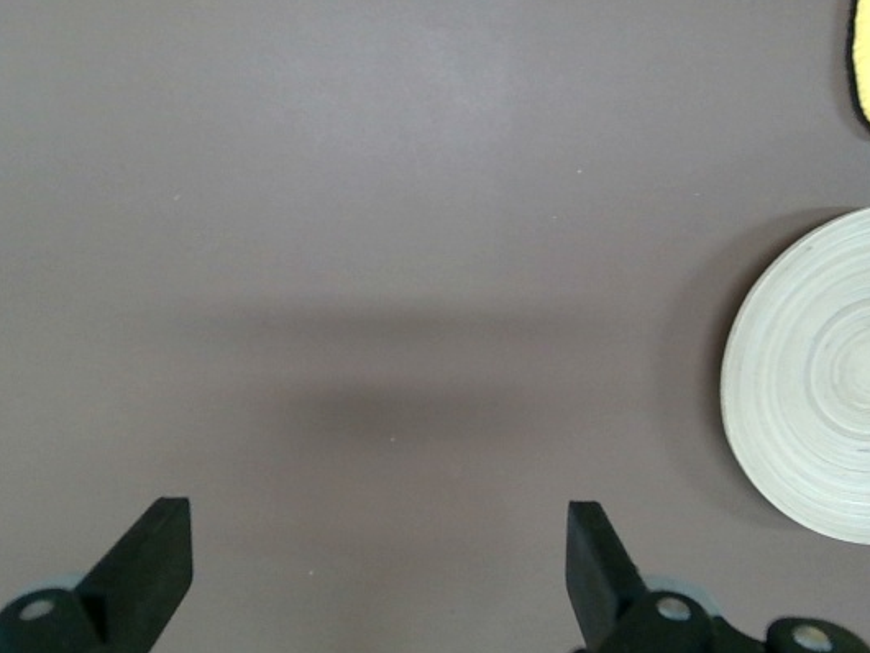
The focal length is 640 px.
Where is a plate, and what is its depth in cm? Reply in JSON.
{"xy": [831, 384], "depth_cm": 55.0}
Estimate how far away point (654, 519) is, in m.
0.581
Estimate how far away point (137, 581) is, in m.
0.122
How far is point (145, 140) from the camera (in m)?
0.523
